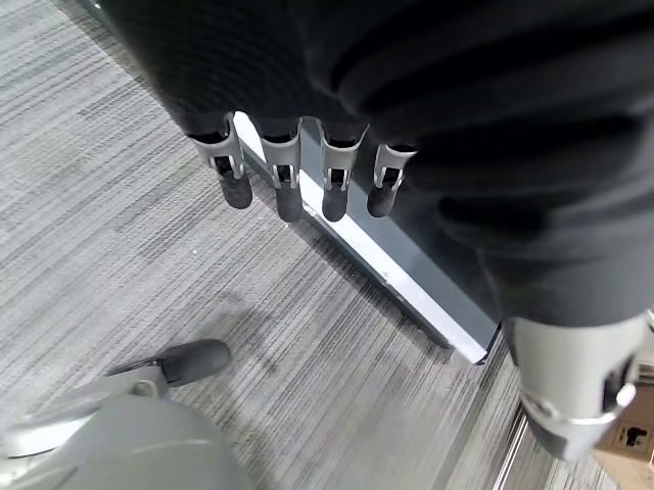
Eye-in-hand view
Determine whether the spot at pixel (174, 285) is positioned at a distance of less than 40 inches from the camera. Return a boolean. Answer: True
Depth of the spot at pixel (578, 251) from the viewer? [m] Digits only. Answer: 0.06
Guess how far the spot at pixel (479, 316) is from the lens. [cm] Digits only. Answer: 58
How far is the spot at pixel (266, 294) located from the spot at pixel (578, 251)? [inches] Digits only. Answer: 21
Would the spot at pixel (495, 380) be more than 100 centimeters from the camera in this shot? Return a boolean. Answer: False
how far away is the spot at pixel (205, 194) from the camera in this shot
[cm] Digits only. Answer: 56
